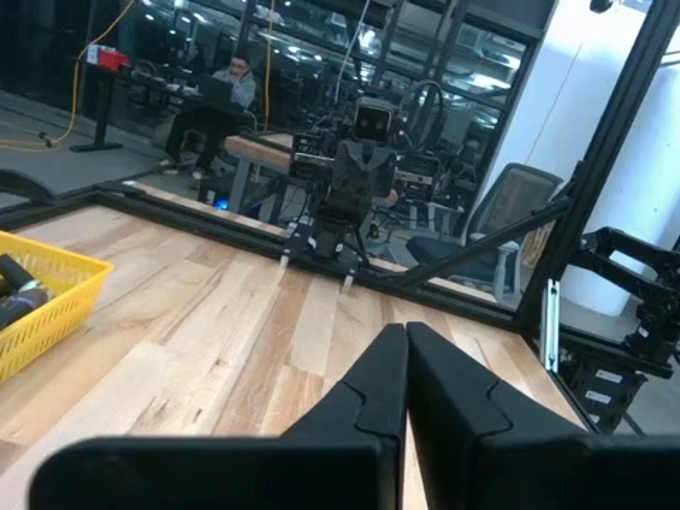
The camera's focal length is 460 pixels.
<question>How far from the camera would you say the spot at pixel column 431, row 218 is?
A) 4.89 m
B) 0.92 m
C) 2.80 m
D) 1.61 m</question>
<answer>C)</answer>
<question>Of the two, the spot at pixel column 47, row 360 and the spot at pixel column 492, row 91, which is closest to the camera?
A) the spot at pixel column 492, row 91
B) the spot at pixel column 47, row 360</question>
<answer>B)</answer>
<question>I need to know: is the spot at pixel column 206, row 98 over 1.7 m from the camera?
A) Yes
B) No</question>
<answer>A)</answer>
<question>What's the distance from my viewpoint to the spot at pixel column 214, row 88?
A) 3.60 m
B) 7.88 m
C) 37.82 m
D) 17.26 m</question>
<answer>A)</answer>
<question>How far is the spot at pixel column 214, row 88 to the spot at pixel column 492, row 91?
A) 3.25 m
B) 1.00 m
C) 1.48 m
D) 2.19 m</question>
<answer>D)</answer>
